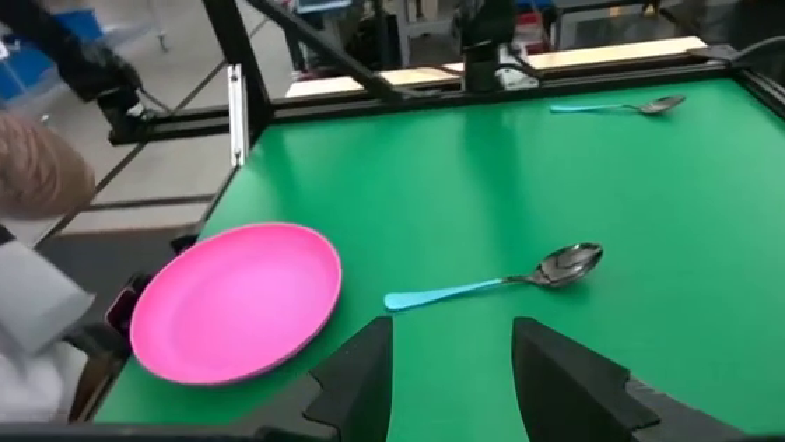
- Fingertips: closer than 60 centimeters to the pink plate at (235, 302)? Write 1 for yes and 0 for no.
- 1
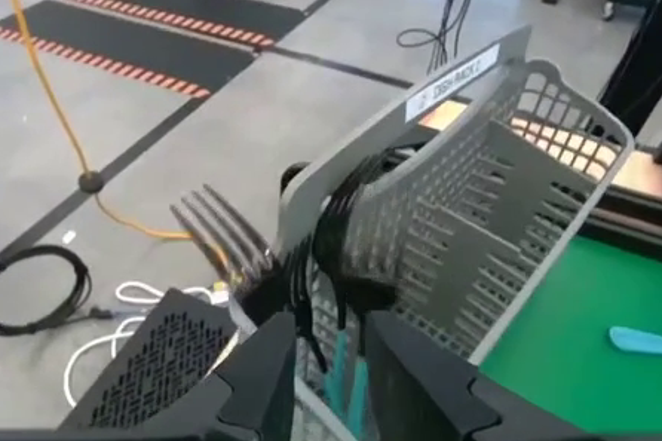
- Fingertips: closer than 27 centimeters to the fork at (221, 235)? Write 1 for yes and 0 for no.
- 1
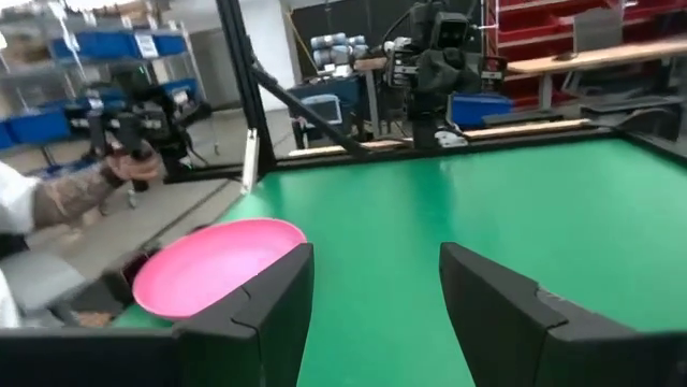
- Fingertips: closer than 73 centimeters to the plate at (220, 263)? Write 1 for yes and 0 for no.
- 1
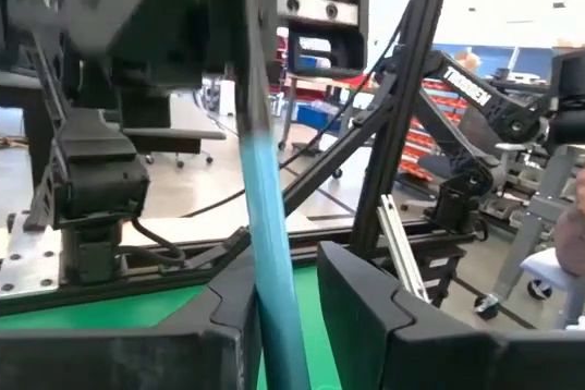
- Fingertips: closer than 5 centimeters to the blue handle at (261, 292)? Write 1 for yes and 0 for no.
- 1
